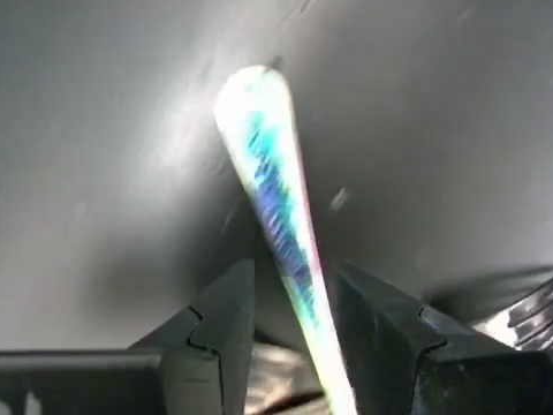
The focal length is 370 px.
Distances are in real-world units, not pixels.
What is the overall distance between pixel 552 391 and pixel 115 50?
0.417 feet

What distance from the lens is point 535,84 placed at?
12.7 centimetres

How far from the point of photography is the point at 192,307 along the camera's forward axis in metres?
0.073

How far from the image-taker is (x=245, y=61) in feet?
0.382

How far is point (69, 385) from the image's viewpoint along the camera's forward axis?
35 mm

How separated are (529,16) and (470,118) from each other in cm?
3.8

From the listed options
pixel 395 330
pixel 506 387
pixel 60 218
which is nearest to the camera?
pixel 506 387

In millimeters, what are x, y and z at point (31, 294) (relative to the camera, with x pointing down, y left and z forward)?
(28, 79, 115)

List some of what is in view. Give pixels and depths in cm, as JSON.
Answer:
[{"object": "grey fork", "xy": [531, 302], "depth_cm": 13.1}, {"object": "iridescent handle", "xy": [283, 235], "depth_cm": 11.8}]

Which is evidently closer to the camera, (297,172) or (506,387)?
(506,387)

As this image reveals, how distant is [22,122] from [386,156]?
0.116 meters

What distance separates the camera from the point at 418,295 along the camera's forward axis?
127 millimetres

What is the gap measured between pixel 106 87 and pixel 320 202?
0.251ft

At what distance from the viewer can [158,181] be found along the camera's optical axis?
11.7cm

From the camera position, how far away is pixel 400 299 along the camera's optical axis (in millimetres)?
79

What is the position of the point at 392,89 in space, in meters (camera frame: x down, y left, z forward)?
(-0.038, -0.037, 0.122)

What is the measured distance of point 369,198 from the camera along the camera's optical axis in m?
0.124
